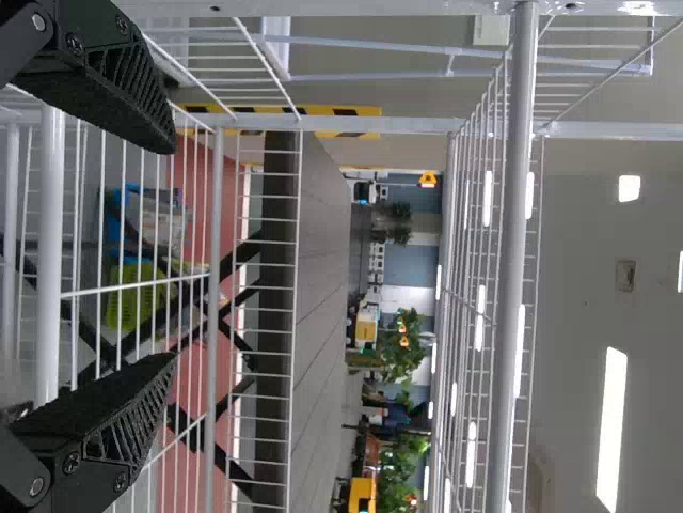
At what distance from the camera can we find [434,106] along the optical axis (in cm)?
145.4

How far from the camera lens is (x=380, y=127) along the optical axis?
18.52 inches

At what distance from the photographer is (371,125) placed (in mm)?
473
